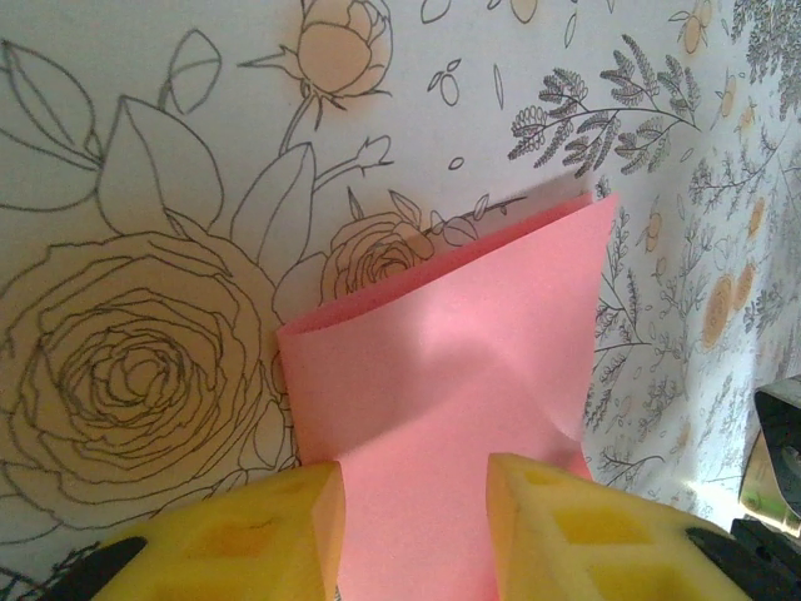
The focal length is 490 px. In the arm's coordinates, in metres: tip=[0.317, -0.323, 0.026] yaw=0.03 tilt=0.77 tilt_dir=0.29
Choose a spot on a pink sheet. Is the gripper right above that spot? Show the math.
Pink sheet: pixel (452, 363)
Where the gripper would land: (388, 463)
Offset right in the picture ≈ 0.018 m
Offset up in the picture ≈ 0.017 m
Picture right, in the arm's axes = (cos(yaw), sin(yaw)) = (cos(0.03), sin(0.03)) = (1.000, 0.030)
Picture up, in the arm's axes = (-sin(yaw), cos(yaw)) = (-0.030, 1.000)
Move = offset right · picture right + offset up · picture up = 0.018 · (1.000, 0.030) + 0.017 · (-0.030, 1.000) = (0.017, 0.018) m
Goal = tip + move = (0.317, -0.323) + (0.017, 0.018) = (0.334, -0.305) m
Length of the move = √(0.017² + 0.018²) = 0.025 m
Lined up (within 0.02 m)? 0.025 ≥ 0.02, so no
